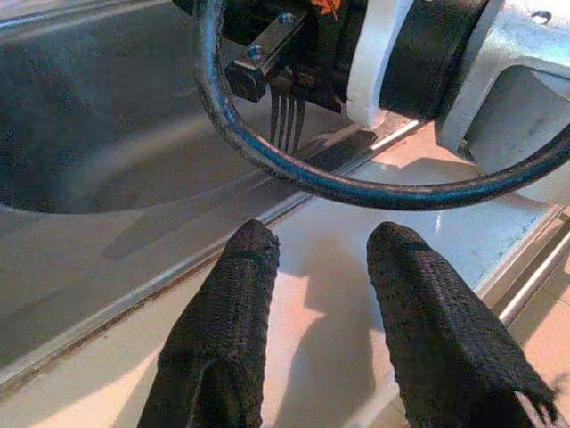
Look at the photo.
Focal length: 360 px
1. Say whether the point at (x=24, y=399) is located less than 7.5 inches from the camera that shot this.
yes
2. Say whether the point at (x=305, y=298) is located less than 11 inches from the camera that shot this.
yes
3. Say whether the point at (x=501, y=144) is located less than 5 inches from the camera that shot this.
yes
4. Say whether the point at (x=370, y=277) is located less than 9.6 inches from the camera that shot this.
yes
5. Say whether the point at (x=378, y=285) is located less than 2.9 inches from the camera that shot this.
no
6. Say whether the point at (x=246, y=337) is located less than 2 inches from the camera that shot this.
no
